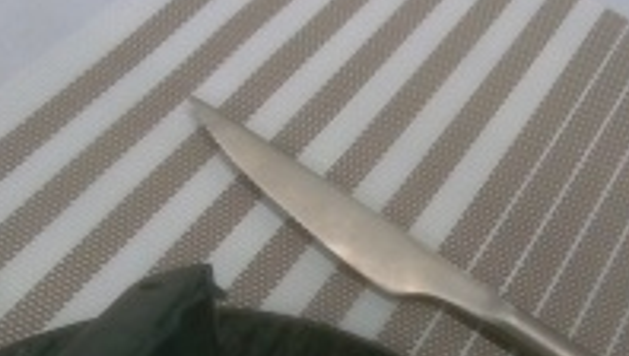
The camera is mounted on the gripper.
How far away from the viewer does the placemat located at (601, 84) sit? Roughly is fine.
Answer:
Close to 27 centimeters.
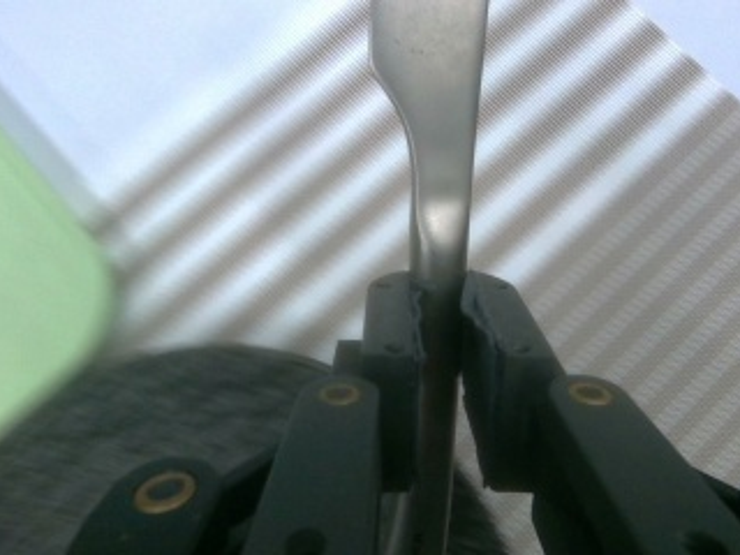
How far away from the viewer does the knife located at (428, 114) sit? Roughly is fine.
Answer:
Close to 8 centimeters.
